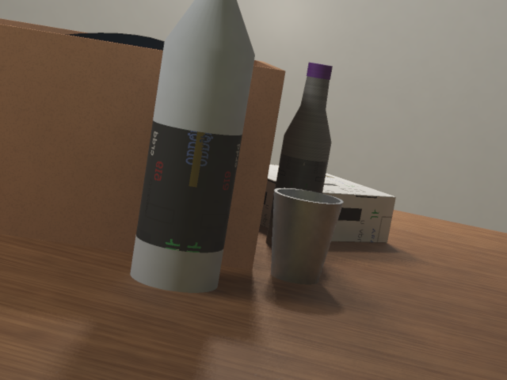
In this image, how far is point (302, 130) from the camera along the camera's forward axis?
1162mm

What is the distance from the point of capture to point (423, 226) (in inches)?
60.38

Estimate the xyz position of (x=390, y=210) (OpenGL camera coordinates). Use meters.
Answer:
(0.189, -0.029, -1.328)

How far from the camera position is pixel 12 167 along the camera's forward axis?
3.328ft

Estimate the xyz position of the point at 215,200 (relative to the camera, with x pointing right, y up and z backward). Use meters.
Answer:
(-0.036, -0.010, -0.912)

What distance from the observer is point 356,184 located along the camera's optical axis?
54.53 inches

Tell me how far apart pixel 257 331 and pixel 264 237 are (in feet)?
1.336

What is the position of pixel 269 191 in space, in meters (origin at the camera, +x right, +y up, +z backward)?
(0.022, -0.002, -1.299)

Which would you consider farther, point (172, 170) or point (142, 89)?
point (142, 89)

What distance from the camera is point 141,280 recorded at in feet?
3.035

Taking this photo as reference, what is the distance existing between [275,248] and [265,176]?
0.078 m

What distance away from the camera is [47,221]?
1.027 meters

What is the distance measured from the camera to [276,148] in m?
4.566

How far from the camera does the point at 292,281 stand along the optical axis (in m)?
1.023

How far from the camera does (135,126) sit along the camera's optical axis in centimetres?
101.6

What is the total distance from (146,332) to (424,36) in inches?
152.38

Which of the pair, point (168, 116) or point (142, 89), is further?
point (142, 89)

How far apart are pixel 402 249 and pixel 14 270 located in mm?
592

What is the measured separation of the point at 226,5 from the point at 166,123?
12.5cm

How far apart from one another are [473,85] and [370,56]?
50.1cm

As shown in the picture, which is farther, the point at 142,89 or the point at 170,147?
the point at 142,89
